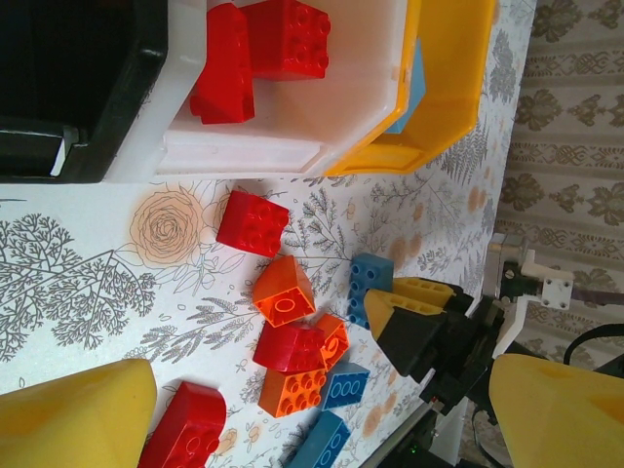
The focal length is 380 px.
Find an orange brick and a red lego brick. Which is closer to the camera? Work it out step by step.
Orange brick: pixel (289, 394), depth ≈ 27.3 cm
Red lego brick: pixel (254, 221), depth ≈ 21.3 cm
Compare the depths: 21.3 < 27.3
Answer: red lego brick
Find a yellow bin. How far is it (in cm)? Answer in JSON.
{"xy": [455, 26], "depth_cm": 26.9}
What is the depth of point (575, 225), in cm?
62.7
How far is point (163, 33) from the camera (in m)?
0.098
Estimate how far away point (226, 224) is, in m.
0.216
